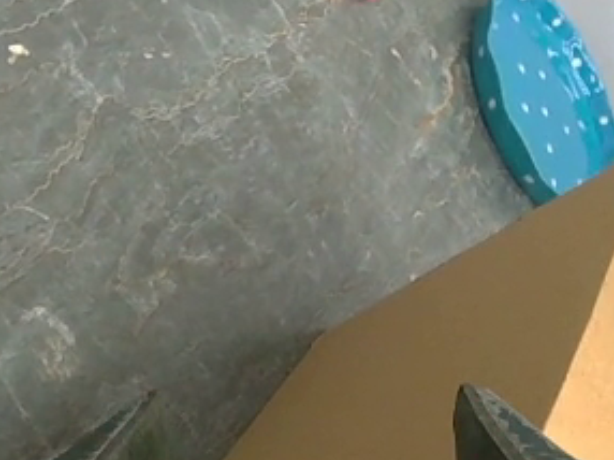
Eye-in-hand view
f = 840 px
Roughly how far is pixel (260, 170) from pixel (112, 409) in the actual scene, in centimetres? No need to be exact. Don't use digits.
fifteen centimetres
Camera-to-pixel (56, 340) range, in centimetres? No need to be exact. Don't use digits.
thirty centimetres
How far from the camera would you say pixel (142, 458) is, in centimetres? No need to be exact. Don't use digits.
thirteen centimetres
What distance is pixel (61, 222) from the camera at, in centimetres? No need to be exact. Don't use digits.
thirty-two centimetres
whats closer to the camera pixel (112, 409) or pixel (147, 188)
pixel (112, 409)
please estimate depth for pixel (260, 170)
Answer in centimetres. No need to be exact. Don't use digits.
forty-one centimetres
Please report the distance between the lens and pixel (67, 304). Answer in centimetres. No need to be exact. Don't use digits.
thirty-one centimetres
